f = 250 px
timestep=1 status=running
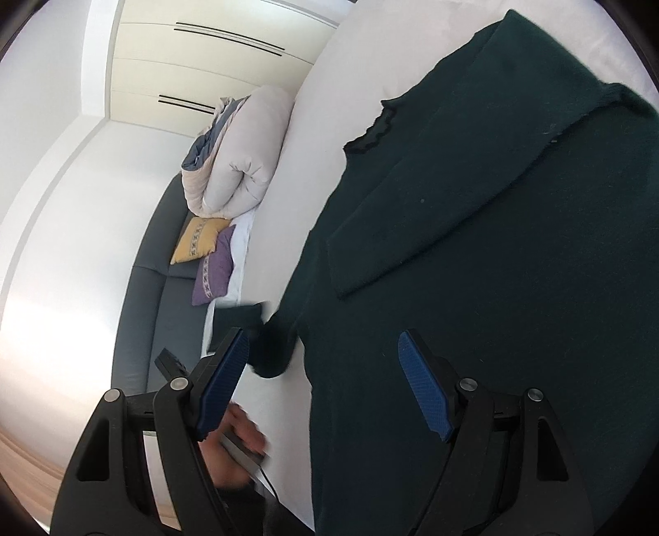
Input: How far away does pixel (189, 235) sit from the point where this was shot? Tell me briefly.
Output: Approximately 1.58 metres.
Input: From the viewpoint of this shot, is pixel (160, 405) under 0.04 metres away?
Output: No.
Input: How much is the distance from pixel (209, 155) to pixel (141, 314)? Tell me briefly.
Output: Straight line: 1.18 metres.
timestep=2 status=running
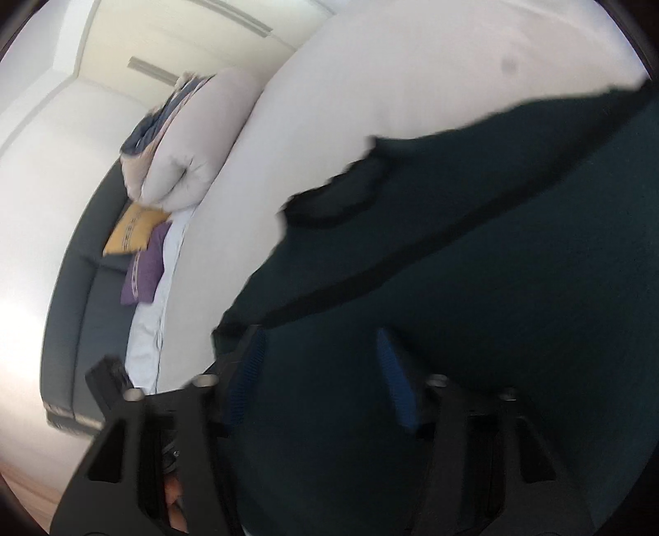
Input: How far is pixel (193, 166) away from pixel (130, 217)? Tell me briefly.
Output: It's about 0.76 metres.
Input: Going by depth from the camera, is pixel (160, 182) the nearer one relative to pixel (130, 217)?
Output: Yes.
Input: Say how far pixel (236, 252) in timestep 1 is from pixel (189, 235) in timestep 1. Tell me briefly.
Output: 0.54 metres
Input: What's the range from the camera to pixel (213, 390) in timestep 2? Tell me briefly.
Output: It's about 0.07 metres away.
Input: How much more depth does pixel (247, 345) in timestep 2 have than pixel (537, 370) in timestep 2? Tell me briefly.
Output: By about 0.03 metres.
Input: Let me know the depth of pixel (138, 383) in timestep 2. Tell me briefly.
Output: Close to 0.78 metres.
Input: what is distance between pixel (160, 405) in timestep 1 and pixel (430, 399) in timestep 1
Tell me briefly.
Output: 0.09 metres or so.
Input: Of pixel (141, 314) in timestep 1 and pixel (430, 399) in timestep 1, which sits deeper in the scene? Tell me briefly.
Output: Pixel (141, 314) in timestep 1 sits farther back.
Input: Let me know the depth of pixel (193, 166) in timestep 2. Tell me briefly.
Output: 0.83 metres from the camera.
